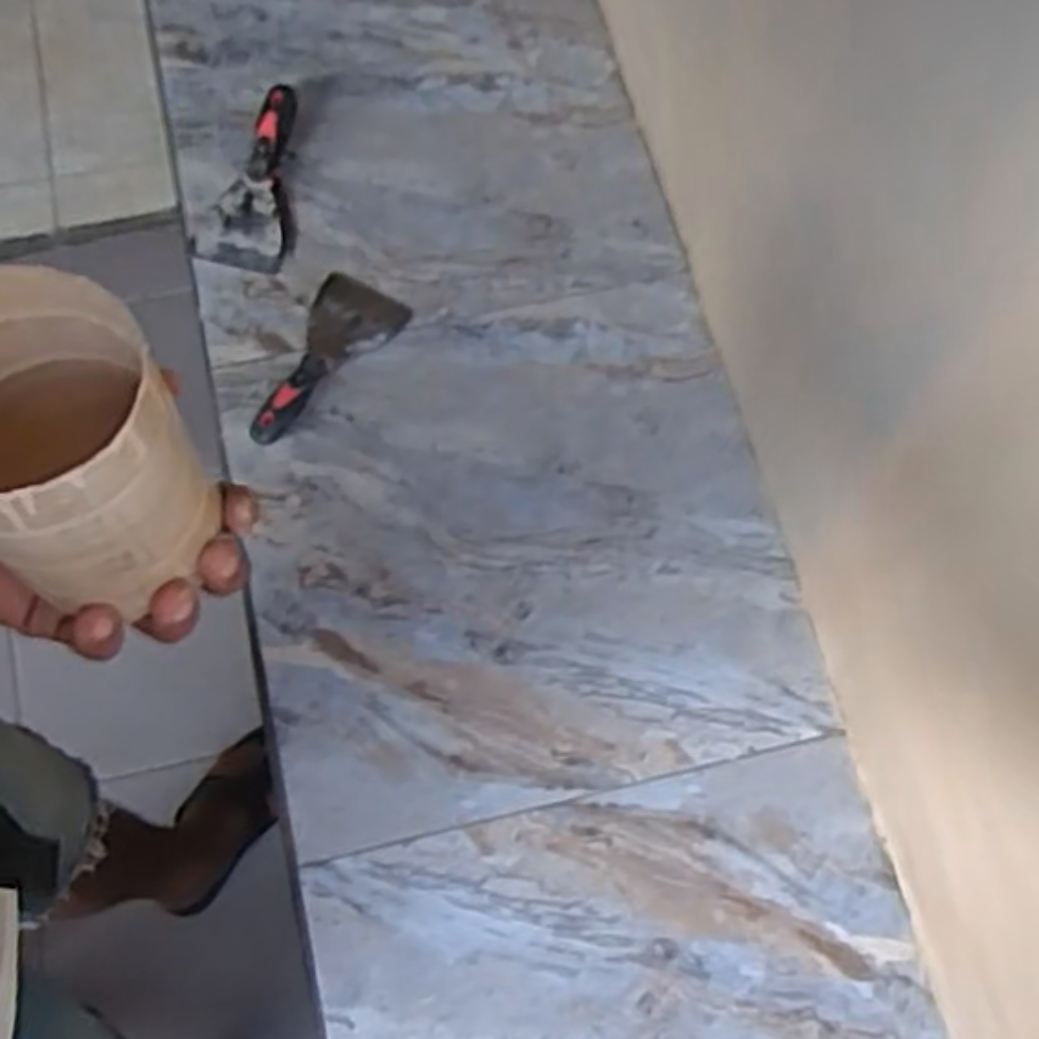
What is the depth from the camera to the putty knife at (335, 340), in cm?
110.6
